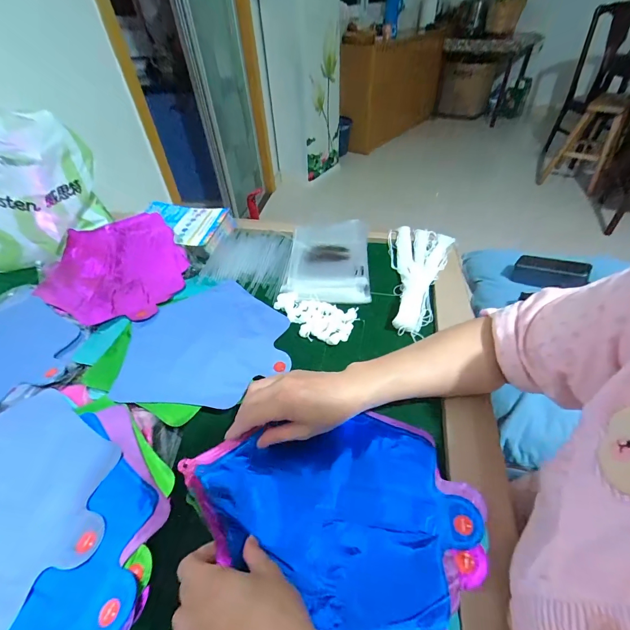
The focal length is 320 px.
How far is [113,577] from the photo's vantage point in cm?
26.2

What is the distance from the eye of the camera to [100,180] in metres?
1.606

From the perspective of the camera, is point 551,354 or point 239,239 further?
point 239,239

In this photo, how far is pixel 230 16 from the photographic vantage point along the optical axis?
80.00 inches

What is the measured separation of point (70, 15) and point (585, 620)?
168.3 cm

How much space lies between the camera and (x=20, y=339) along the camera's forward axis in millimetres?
487

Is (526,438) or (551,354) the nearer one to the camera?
(551,354)

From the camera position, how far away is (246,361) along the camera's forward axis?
0.424 meters

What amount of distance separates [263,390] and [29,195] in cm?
56.9

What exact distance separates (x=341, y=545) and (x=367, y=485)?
5.8 cm

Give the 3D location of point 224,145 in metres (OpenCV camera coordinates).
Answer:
(-0.671, -1.264, 2.399)

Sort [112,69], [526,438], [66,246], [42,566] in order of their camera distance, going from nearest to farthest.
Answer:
[42,566]
[526,438]
[66,246]
[112,69]

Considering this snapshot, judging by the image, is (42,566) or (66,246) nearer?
(42,566)

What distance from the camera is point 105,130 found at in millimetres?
1396

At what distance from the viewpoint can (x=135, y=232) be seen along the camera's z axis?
634 mm

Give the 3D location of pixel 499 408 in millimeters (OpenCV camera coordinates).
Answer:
(312, 159, 544)

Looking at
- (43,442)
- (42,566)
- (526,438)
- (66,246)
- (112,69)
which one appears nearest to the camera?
(42,566)

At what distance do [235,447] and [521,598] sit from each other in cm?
27.4

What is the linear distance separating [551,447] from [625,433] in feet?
1.283

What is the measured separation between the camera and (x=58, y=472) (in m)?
0.336

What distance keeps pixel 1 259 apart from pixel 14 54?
3.535ft

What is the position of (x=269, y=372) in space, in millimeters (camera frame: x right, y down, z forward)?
(-58, 74, 410)

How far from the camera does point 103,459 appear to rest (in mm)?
341
